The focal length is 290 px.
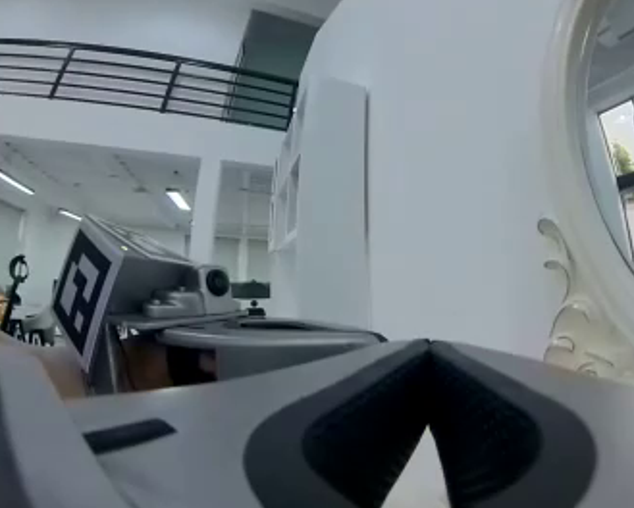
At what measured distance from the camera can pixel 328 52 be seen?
209.6 cm

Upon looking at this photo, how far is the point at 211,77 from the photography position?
140.96 inches

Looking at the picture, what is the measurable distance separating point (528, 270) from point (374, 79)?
1013mm

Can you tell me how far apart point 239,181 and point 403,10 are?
3454 millimetres

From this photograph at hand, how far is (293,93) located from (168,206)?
2.625m

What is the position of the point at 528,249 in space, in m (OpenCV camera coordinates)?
(0.311, 0.006, 0.362)

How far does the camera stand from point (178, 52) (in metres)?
3.587

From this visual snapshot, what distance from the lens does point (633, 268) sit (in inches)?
8.04

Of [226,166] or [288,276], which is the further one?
[226,166]

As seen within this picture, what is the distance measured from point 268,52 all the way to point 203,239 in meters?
2.775

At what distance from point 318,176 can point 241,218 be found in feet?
12.864

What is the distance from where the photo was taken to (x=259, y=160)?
3.420 m

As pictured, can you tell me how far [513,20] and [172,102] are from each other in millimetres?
4034

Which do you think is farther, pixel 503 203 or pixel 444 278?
pixel 444 278

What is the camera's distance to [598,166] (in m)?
0.236

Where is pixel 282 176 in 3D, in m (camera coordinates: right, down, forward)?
(-0.202, -0.416, 1.626)

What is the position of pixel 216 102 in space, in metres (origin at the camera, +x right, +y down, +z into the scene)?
(-1.399, -1.832, 3.606)

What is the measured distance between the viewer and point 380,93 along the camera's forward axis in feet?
3.170

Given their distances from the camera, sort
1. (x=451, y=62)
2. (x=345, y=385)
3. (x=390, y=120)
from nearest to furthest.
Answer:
(x=345, y=385)
(x=451, y=62)
(x=390, y=120)

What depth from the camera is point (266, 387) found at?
8.5 cm

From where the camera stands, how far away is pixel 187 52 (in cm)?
361.9

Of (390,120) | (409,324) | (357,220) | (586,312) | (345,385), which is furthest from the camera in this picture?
(357,220)

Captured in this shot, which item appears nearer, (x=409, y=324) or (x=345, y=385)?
(x=345, y=385)
